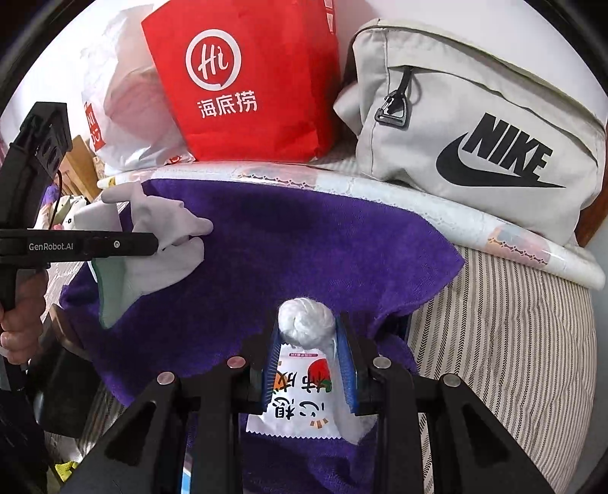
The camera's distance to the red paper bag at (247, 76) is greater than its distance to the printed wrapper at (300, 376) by 6 cm.
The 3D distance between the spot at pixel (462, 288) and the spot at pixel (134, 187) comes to 30 cm.
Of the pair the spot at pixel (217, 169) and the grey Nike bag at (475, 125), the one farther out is the spot at pixel (217, 169).
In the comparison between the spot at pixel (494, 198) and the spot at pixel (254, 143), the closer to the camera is the spot at pixel (494, 198).
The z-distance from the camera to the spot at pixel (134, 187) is 16 cm.
